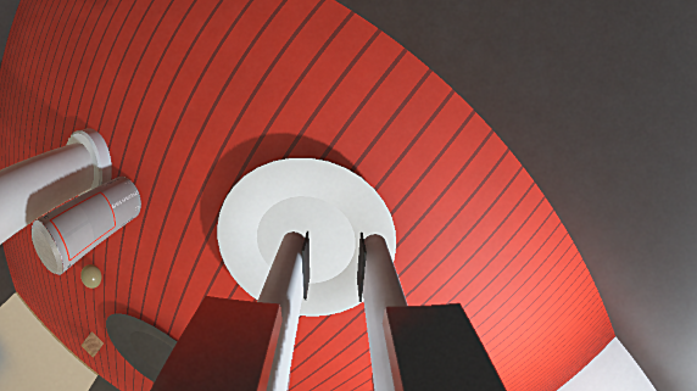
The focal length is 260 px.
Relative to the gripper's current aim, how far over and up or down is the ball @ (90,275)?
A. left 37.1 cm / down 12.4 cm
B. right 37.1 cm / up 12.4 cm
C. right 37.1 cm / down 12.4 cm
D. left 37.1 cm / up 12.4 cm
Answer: A
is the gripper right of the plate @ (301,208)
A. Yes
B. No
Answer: A
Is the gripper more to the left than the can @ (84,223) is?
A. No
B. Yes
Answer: A
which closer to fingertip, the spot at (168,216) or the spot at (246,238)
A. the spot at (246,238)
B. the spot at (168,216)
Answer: A
